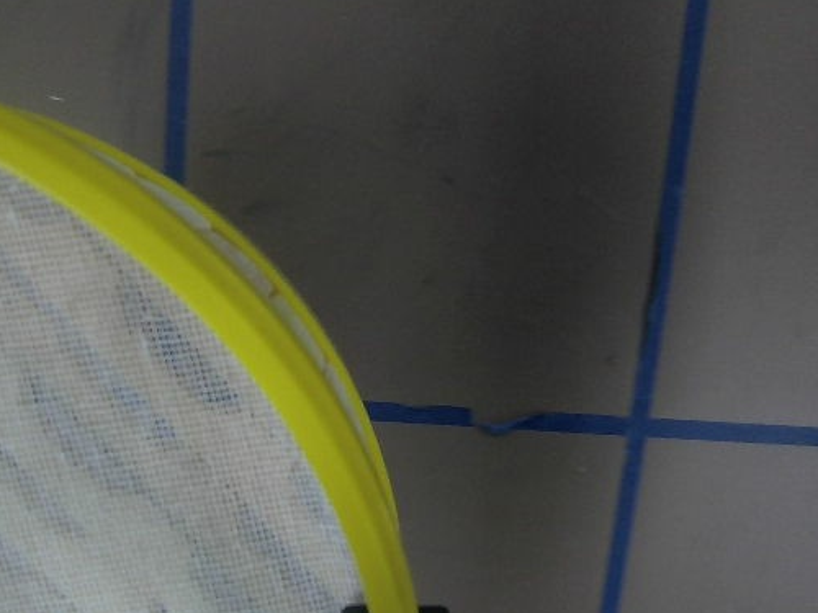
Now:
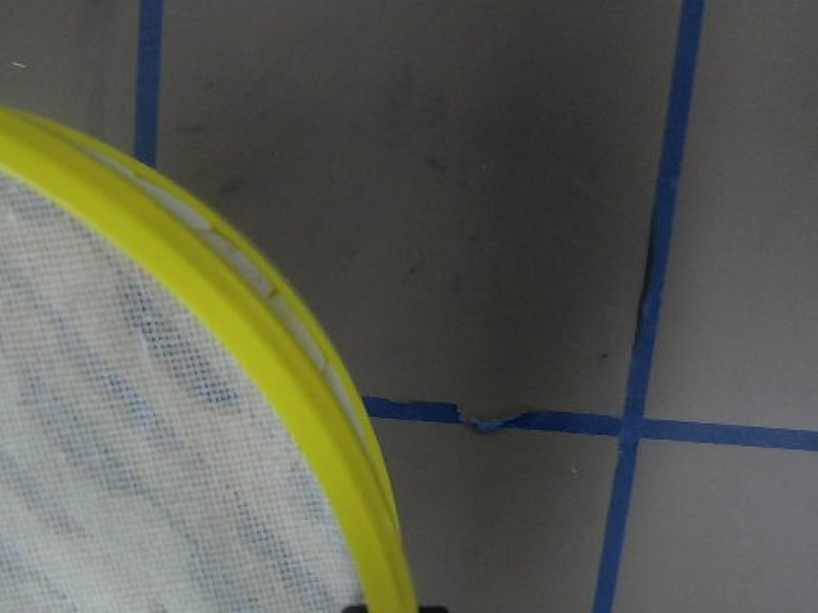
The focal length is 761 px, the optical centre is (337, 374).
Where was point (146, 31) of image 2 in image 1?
[174, 62]
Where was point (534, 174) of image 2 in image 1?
[541, 187]
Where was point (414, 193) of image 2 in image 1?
[427, 208]
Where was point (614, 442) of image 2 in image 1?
[621, 441]
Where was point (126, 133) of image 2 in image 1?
[157, 158]
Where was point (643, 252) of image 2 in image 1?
[647, 260]
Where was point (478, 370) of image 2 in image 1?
[491, 374]
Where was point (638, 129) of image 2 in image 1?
[641, 143]
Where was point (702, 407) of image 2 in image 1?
[707, 407]
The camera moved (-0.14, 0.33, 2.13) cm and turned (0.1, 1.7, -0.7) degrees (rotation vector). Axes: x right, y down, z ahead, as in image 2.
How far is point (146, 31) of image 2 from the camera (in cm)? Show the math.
Same point in image 1: (174, 62)
Lens distortion: small
Without the rotation = (174, 62) rotated by (-0.1, -1.7, 0.7) degrees = (154, 59)
Disparity in y = 59 - 31 = 28 px
Pixels from centre = 59 - 374 = -315 px
Depth = (focal length * move down - pixels from centre * move ahead) / disparity = (761 * 0.33 - (-315) * 2.13) / 28 = (251.13 - (-670.95)) / 28 = 922.08 / 28 = 32.9 cm
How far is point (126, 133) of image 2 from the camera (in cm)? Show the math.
Same point in image 1: (157, 158)
Lens distortion: small
Without the rotation = (157, 158) rotated by (-0.1, -1.7, 0.7) degrees = (136, 155)
Disparity in y = 155 - 133 = 22 px
Pixels from centre = 155 - 374 = -219 px
Depth = (focal length * move down - pixels from centre * move ahead) / disparity = (761 * 0.33 - (-219) * 2.13) / 22 = (251.13 - (-466.47)) / 22 = 717.6 / 22 = 32.6 cm
